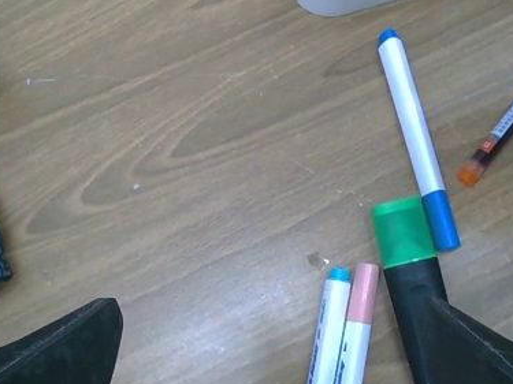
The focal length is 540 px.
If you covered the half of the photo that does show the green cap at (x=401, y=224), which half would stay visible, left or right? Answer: left
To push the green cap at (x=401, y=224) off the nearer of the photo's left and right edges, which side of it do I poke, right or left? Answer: left
